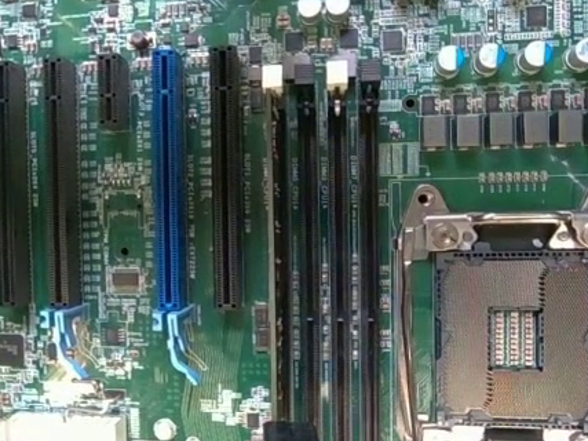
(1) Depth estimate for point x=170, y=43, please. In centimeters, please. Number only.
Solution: 19.5
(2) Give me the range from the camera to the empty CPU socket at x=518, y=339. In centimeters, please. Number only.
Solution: 18.7
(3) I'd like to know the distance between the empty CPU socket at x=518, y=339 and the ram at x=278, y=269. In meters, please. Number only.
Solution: 0.084
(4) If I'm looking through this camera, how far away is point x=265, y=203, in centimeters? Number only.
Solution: 19.2
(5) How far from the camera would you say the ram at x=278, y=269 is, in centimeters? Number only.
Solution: 19.0
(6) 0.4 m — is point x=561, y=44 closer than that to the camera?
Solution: yes
